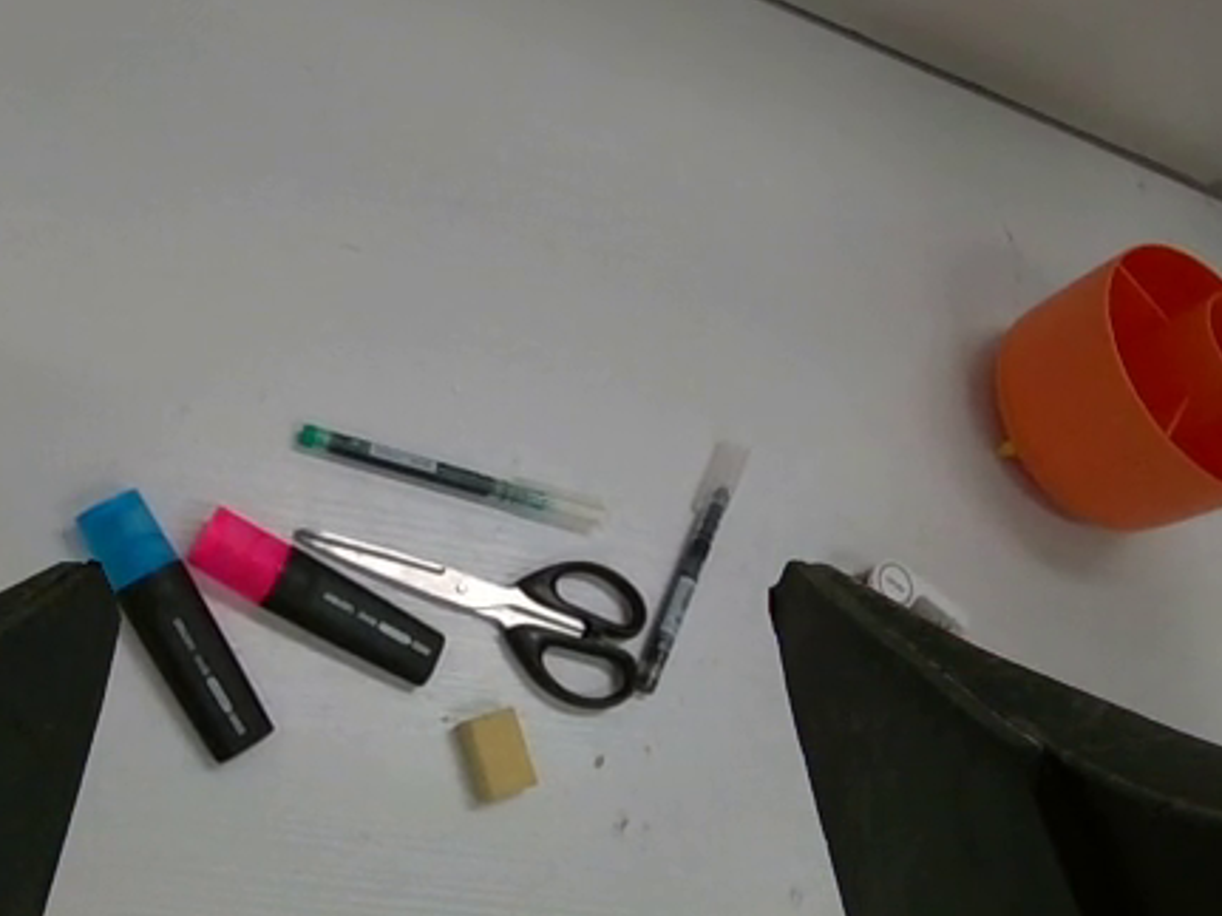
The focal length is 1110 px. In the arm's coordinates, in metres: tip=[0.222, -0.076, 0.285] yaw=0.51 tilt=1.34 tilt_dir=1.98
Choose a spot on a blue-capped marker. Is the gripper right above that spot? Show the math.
Blue-capped marker: at (148, 577)
Spot straight below the gripper: (152, 824)
Gap right in the image ≈ -0.014 m
Gap up in the image ≈ 0.083 m
Image right, in the arm's axes = (cos(yaw), sin(yaw)) = (cos(0.51), sin(0.51)) = (0.873, 0.488)
Image up, in the arm's axes = (-sin(yaw), cos(yaw)) = (-0.488, 0.873)
Move = gap right × image right + gap up × image up = -0.014 × (0.873, 0.488) + 0.083 × (-0.488, 0.873) = (-0.053, 0.066) m
Goal = tip + move = (0.222, -0.076) + (-0.053, 0.066) = (0.169, -0.010) m
Length of the move = √((-0.053)² + 0.066²) = 0.085 m
Lined up (within 0.02 m)? 0.085 ≥ 0.02, so no
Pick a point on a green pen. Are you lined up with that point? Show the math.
Green pen: at (540, 503)
Spot straight below the gripper: (152, 824)
Gap right in the image ≈ 0.150 m
Gap up in the image ≈ 0.143 m
Image right, in the arm's axes = (cos(yaw), sin(yaw)) = (cos(0.51), sin(0.51)) = (0.873, 0.488)
Image up, in the arm's axes = (-sin(yaw), cos(yaw)) = (-0.488, 0.873)
Move = gap right × image right + gap up × image up = 0.150 × (0.873, 0.488) + 0.143 × (-0.488, 0.873) = (0.061, 0.198) m
Goal = tip + move = (0.222, -0.076) + (0.061, 0.198) = (0.283, 0.122) m
Length of the move = √(0.061² + 0.198²) = 0.207 m
Lined up (within 0.02 m)? 0.207 ≥ 0.02, so no
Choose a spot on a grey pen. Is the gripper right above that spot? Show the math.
Grey pen: at (727, 460)
Spot straight below the gripper: (152, 824)
Gap right in the image ≈ 0.255 m
Gap up in the image ≈ 0.184 m
Image right, in the arm's axes = (cos(yaw), sin(yaw)) = (cos(0.51), sin(0.51)) = (0.873, 0.488)
Image up, in the arm's axes = (-sin(yaw), cos(yaw)) = (-0.488, 0.873)
Move = gap right × image right + gap up × image up = 0.255 × (0.873, 0.488) + 0.184 × (-0.488, 0.873) = (0.133, 0.285) m
Goal = tip + move = (0.222, -0.076) + (0.133, 0.285) = (0.355, 0.209) m
Length of the move = √(0.133² + 0.285²) = 0.315 m
Lined up (within 0.02 m)? 0.315 ≥ 0.02, so no
